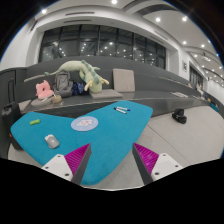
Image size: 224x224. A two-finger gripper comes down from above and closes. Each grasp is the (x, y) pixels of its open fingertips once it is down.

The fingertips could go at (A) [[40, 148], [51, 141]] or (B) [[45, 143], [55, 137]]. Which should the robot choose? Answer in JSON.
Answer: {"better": "B", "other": "finger_hits_object"}

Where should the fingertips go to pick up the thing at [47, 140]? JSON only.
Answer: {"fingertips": [[46, 144], [56, 138]]}

